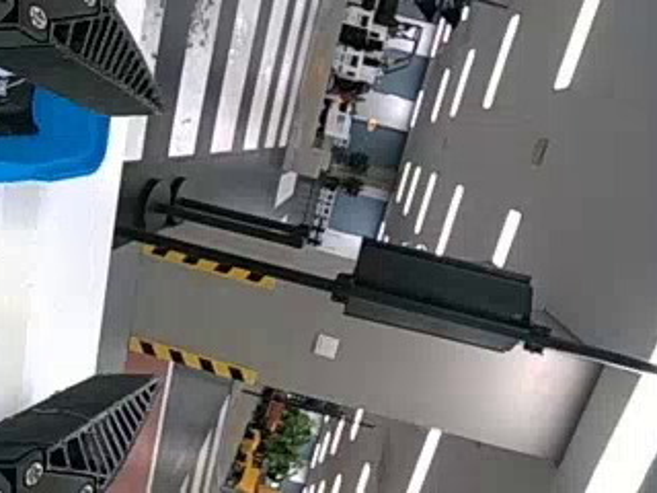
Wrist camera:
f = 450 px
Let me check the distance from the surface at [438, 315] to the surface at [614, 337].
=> It's about 1.36 m.
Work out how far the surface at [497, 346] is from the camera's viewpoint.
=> Roughly 1.76 m from the viewpoint.
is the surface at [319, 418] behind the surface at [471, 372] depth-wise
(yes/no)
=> Yes
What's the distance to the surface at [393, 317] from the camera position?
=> Around 1.73 m.
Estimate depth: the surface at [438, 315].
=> The camera is 1.67 m from the surface at [438, 315].
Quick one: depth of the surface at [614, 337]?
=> Roughly 2.39 m.
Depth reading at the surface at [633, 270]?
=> 2.38 m from the camera.
